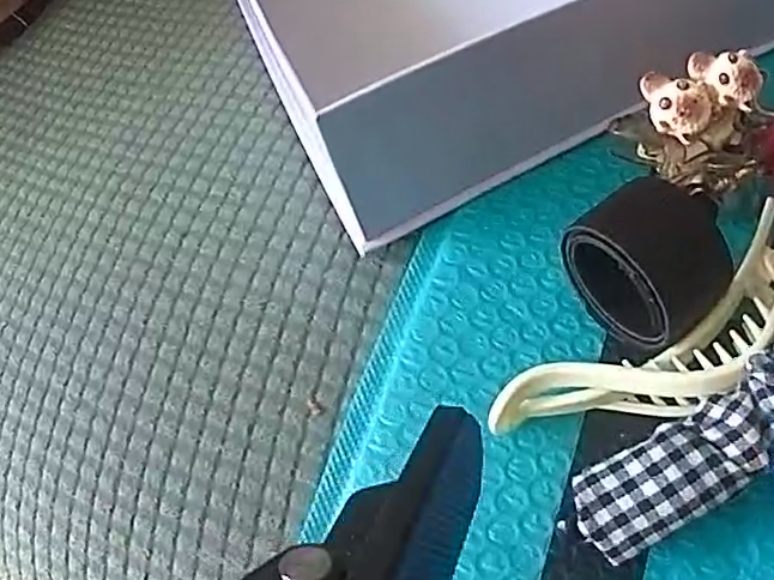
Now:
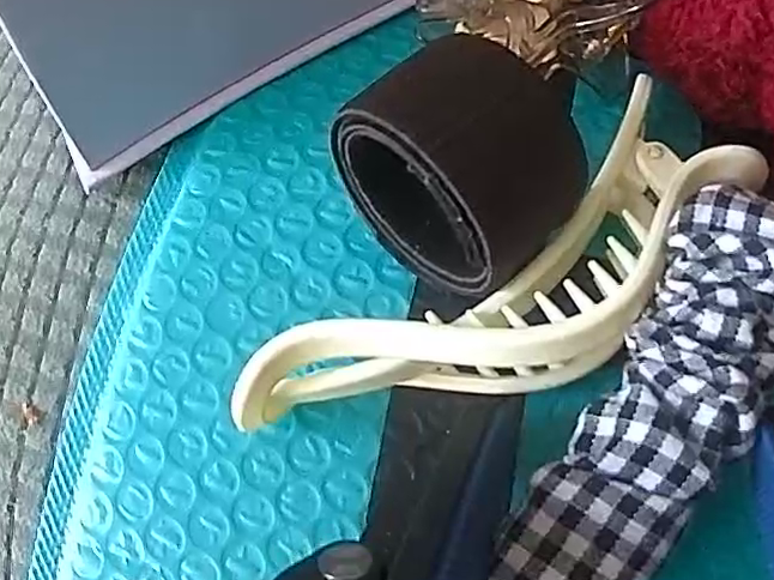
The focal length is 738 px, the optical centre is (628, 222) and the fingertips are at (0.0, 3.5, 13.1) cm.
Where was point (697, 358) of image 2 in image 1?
out of view
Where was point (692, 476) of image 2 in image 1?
[758, 459]
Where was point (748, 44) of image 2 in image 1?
out of view
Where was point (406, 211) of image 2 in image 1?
[612, 292]
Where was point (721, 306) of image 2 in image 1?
out of view
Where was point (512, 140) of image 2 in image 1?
[687, 249]
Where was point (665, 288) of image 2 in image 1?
out of view
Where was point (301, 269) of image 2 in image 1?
[528, 318]
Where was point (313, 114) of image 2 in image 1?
[534, 209]
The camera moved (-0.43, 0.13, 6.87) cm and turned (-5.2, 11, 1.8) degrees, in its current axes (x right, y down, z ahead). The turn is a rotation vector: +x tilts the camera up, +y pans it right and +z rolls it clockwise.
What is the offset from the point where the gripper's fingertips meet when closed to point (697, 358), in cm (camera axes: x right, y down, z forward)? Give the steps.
Same point in image 1: out of view, so can't triangulate
Depth ≈ 11.3 cm
Right of the camera = (x − centre x) × depth ÷ focal length = (697 − 628) × 11.3 ÷ 738 = 1.1 cm
Down from the camera = (y − centre y) × depth ÷ focal length = (358 − 222) × 11.3 ÷ 738 = 2.1 cm
From the fingertips = (right, down, depth) − fingertips = (1.1, 2.1, 11.3) − (0.0, 3.5, 13.1) = (1.1, -1.4, -1.8) cm
Between the fingers? maybe
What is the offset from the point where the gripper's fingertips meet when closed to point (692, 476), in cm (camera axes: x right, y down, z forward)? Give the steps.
Same point in image 1: (758, 459)
Lens distortion: too large to triangulate
Depth ≈ 10.6 cm
Right of the camera ≈ 1.0 cm
Down from the camera ≈ 3.8 cm
From the fingertips = (right, down, depth) − fingertips = (1.0, 3.8, 10.6) − (0.0, 3.5, 13.1) = (1.0, 0.3, -2.5) cm
Between the fingers? yes
